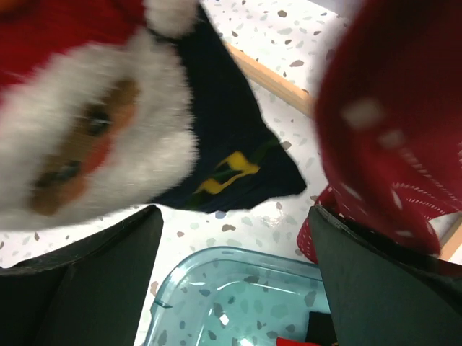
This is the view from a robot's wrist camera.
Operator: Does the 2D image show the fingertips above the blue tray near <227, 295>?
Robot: Yes.
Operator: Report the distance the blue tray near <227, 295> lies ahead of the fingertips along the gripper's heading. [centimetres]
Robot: Approx. 3.4 cm.
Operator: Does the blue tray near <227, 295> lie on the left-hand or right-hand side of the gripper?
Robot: That's left.
